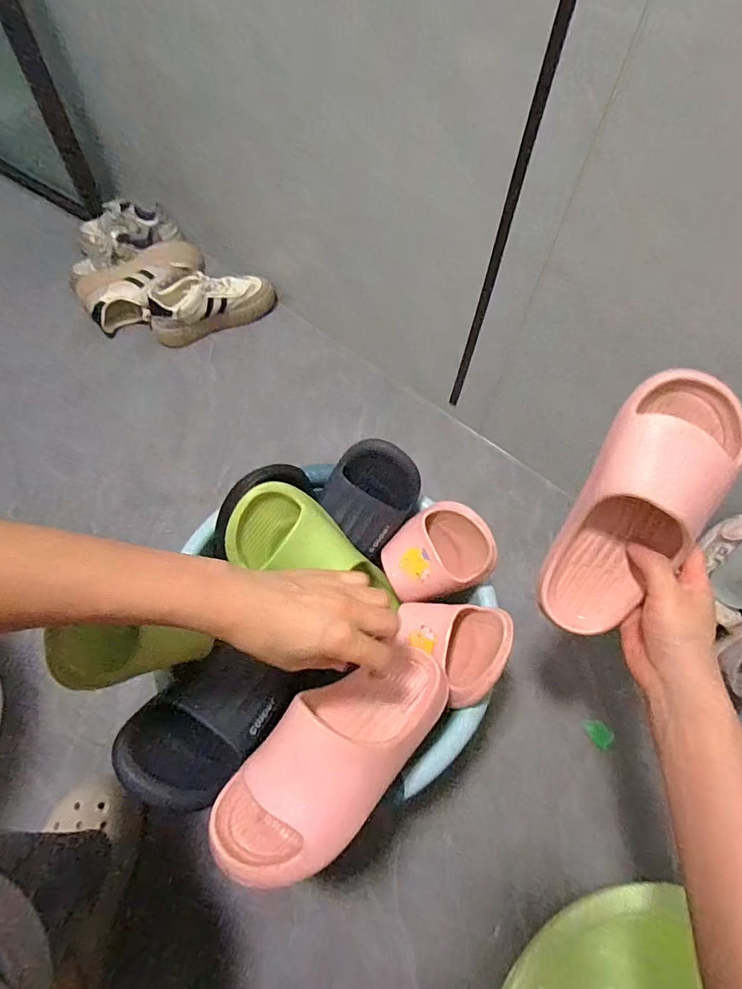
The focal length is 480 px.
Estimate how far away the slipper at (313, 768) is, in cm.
40.1
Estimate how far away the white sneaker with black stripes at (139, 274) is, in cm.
97.2
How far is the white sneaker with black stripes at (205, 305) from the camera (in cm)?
95.5
